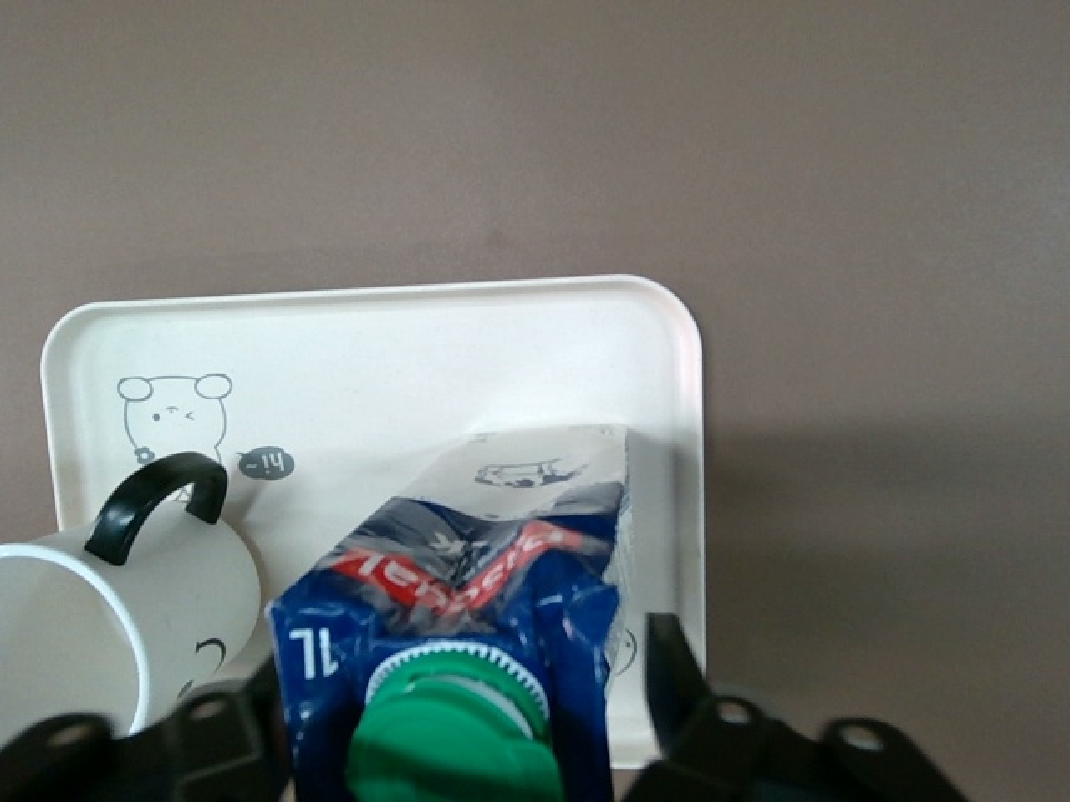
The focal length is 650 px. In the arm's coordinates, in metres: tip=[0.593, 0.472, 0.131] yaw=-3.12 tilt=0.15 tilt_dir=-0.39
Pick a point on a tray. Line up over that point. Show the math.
Tray: at (325, 396)
Going straight down, the gripper lands at: (551, 517)
Error right in the image: about -0.106 m
Error up in the image: about 0.056 m
Image right, in the arm's axes = (cos(yaw), sin(yaw)) = (cos(-3.12), sin(-3.12)) = (-1.000, -0.022)
Image up, in the arm's axes = (-sin(yaw), cos(yaw)) = (0.022, -1.000)
Move = error right * image right + error up * image up = -0.106 * (-1.000, -0.022) + 0.056 * (0.022, -1.000) = (0.107, -0.054) m
New position = tip + move = (0.593, 0.472) + (0.107, -0.054) = (0.700, 0.418) m
Length of the move = sqrt(0.107^2 + (-0.054)^2) = 0.120 m
Lined up before moving (within 0.02 m)? 0.120 >= 0.02, so no
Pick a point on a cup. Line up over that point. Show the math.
Cup: at (84, 635)
Going straight down, the gripper lands at: (551, 517)
Error right in the image: about -0.212 m
Error up in the image: about -0.051 m
Image right, in the arm's axes = (cos(yaw), sin(yaw)) = (cos(-3.12), sin(-3.12)) = (-1.000, -0.022)
Image up, in the arm's axes = (-sin(yaw), cos(yaw)) = (0.022, -1.000)
Move = error right * image right + error up * image up = -0.212 * (-1.000, -0.022) + (-0.051) * (0.022, -1.000) = (0.211, 0.056) m
New position = tip + move = (0.593, 0.472) + (0.211, 0.056) = (0.804, 0.528) m
Length of the move = sqrt(0.211^2 + 0.056^2) = 0.218 m
Lined up before moving (within 0.02 m)? 0.218 >= 0.02, so no
